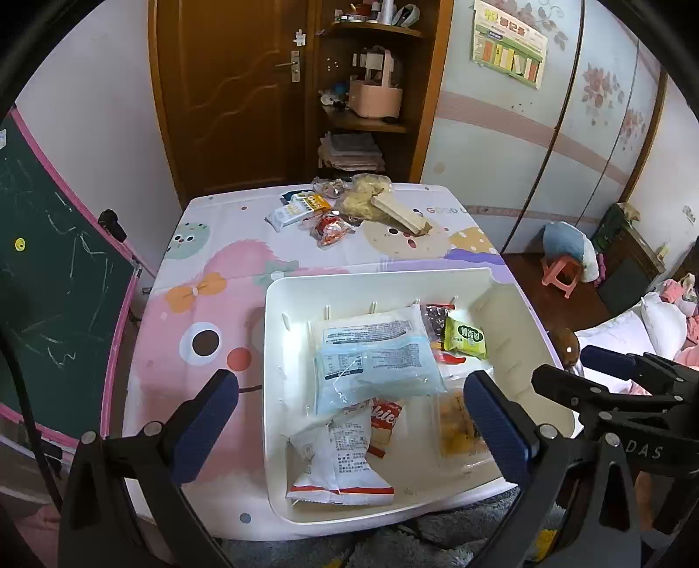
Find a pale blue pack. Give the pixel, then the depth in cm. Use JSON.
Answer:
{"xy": [376, 367], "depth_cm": 27.4}

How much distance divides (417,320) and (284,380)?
177mm

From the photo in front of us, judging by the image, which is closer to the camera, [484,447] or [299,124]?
[484,447]

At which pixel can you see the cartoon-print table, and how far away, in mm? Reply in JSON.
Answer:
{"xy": [210, 271], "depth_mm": 408}

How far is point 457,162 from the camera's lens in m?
0.980

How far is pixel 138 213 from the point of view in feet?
3.140

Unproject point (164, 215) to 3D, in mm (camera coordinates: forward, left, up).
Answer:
(1236, 1057, 464)

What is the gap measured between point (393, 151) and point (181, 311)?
1.087 metres

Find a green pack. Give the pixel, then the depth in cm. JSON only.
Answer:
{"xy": [465, 337], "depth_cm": 32.8}

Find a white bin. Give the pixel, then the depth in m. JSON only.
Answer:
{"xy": [376, 276], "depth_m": 0.311}

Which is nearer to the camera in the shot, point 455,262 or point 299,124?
point 455,262

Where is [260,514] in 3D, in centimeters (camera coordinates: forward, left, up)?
(20.3, 9.3, -23.0)

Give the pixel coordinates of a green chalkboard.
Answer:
(53, 297)

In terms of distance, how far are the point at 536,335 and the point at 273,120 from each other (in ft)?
5.083

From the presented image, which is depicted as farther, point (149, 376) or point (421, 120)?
point (421, 120)

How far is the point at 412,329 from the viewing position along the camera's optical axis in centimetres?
31.0

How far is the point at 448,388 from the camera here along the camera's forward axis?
0.279 metres

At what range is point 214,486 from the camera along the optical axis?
0.215 meters

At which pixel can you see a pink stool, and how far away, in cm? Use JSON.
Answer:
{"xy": [564, 273], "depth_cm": 137.1}

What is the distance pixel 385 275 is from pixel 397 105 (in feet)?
3.147

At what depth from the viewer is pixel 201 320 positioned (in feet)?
1.146

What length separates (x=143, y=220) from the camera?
100.8 cm

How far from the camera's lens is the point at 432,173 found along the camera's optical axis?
39.97 inches
